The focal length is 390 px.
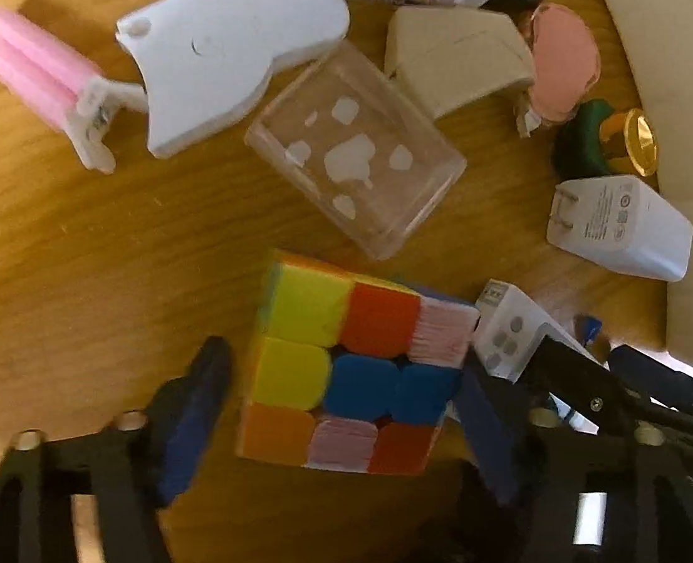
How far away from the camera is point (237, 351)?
140 millimetres

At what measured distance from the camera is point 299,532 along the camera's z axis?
161 millimetres

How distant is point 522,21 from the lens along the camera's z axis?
135mm

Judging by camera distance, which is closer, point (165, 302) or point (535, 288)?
point (165, 302)

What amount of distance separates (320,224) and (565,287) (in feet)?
0.405

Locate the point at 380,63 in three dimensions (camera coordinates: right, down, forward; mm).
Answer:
(14, -84, 133)

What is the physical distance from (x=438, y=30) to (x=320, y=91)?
49 mm

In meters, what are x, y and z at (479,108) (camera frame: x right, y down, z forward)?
(0.057, -0.072, 0.145)

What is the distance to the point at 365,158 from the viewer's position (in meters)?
0.136

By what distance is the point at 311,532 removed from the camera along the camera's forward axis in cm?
16.2

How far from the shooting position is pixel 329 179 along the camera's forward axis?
0.441ft

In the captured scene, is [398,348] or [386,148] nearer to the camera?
[398,348]

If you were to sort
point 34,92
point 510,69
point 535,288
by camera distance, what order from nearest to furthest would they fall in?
point 34,92 → point 510,69 → point 535,288

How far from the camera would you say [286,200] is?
135mm

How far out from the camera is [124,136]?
0.118 meters

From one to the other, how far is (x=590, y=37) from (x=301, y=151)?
6.18 inches

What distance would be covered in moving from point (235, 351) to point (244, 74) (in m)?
0.098

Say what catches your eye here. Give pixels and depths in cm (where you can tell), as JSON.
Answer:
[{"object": "clear box", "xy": [355, 149]}, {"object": "wooden table", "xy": [19, 232], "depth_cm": 11.3}, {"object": "colourful puzzle cube", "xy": [353, 369], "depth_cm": 10.0}]
